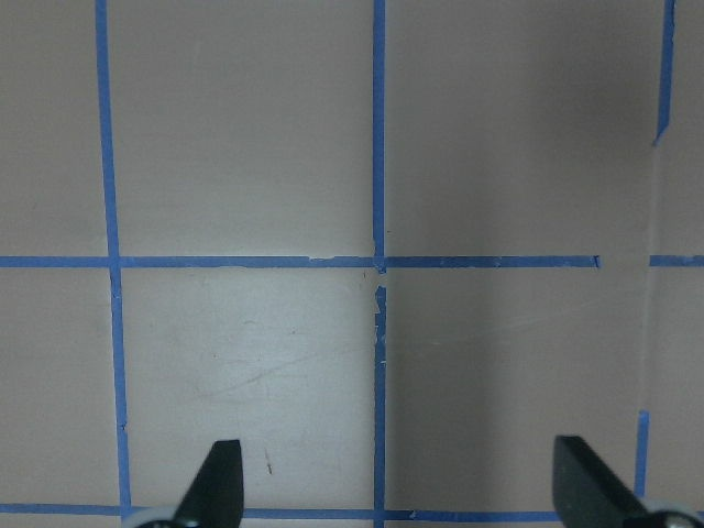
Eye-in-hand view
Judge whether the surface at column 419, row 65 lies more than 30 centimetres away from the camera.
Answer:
yes
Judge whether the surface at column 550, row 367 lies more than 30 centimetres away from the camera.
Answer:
yes
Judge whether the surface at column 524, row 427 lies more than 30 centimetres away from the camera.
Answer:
yes
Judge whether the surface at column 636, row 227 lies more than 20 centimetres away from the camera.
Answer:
yes
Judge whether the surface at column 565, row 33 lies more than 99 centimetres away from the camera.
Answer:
no
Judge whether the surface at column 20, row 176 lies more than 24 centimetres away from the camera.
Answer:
yes
